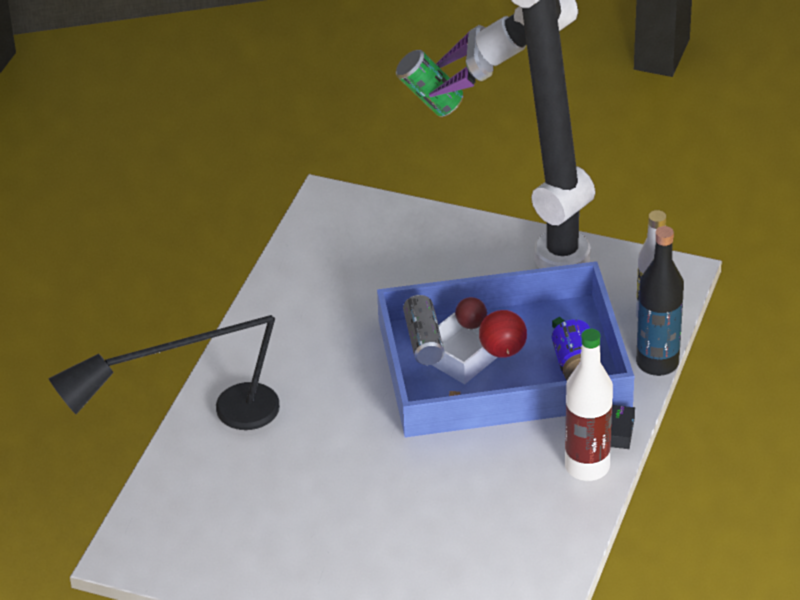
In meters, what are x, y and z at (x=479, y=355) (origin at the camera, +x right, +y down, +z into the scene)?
(0.139, 0.097, 4.496)

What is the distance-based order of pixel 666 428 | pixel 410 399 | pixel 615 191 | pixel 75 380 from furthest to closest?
pixel 615 191
pixel 666 428
pixel 410 399
pixel 75 380

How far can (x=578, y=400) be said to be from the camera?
420.7 centimetres

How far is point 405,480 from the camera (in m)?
4.340

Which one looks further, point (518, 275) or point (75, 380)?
point (518, 275)

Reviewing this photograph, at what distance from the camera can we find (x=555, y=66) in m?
4.444

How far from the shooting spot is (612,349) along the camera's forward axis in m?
4.524

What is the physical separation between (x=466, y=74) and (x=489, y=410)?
0.642 metres

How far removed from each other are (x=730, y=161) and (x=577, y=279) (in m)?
1.860

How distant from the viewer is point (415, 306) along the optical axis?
450.4 centimetres

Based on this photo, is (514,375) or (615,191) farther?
(615,191)

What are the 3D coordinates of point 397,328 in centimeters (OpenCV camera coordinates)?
(-0.4, 5.1, 461.2)

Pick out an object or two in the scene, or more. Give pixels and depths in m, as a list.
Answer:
- ball (470,312): 4.506 m

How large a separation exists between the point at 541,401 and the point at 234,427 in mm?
530

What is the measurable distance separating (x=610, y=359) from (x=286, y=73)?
2377 mm

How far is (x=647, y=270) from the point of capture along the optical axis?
4391 millimetres

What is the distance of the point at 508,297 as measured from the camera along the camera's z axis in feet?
15.199

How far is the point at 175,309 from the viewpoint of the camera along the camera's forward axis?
605.4 centimetres
